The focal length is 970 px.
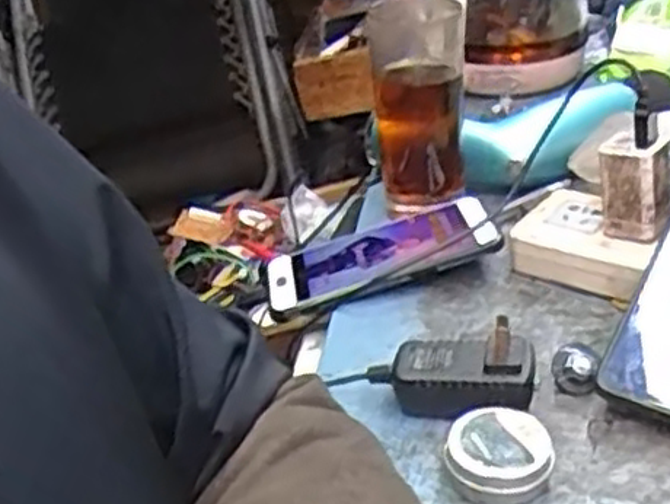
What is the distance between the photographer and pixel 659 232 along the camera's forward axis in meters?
0.585

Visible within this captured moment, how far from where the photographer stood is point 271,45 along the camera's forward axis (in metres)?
2.055

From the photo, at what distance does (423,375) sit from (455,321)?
101mm

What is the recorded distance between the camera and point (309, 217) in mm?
997

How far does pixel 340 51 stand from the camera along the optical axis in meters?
1.529

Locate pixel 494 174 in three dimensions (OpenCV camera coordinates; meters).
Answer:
(0.121, -0.059, 0.737)

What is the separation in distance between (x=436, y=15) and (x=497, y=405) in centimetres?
30.4

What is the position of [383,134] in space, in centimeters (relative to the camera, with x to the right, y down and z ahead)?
(3.8, -9.1, 75.2)

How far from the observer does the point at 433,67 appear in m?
0.689

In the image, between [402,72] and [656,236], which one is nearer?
[656,236]

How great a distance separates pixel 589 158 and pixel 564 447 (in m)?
0.254

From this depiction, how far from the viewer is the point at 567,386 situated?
1.709 ft

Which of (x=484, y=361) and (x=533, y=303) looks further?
(x=533, y=303)

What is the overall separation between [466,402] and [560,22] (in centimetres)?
56.6

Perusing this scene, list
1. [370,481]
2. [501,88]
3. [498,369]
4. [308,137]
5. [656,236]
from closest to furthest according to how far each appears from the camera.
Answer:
[370,481]
[498,369]
[656,236]
[501,88]
[308,137]

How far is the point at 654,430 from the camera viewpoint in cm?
48.6

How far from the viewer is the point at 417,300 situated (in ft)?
2.033

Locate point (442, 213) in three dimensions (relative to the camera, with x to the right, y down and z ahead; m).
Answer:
(0.075, -0.027, 0.675)

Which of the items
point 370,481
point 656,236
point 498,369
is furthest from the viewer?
point 656,236

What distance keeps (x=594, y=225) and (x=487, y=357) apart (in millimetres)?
162

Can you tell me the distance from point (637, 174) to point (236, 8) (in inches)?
64.30

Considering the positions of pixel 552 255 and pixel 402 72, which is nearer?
pixel 552 255

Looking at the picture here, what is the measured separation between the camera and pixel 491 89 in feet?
3.021
